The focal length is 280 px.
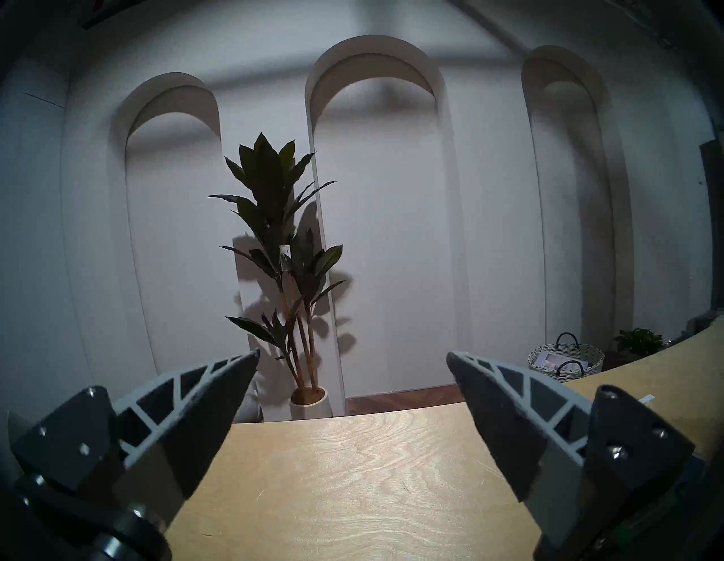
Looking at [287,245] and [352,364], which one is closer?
[287,245]

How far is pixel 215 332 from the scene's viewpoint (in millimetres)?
1743

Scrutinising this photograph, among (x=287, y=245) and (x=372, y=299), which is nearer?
(x=287, y=245)

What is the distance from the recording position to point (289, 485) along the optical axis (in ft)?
0.914

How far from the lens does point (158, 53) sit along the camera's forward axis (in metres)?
1.342

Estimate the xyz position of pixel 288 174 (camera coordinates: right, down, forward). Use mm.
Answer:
(-317, -480, 1243)

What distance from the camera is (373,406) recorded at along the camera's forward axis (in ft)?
5.566

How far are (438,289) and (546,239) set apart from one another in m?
0.826

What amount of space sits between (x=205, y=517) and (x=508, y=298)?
68.44 inches

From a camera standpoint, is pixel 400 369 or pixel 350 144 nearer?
pixel 350 144

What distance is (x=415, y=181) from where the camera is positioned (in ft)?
5.508

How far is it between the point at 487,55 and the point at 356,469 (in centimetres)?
207.8

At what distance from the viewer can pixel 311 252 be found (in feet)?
4.800

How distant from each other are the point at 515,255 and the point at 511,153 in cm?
59.9

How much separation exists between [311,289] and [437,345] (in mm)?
935

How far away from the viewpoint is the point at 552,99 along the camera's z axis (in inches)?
64.15

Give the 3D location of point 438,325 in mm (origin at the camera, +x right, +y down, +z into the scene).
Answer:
(537, 304, 1781)

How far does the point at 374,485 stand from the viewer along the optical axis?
27.0cm

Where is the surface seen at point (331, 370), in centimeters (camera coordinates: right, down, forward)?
(-14.8, 54.6, 161.4)

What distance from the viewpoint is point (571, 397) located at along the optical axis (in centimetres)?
6.5

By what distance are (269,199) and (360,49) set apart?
115.2 cm
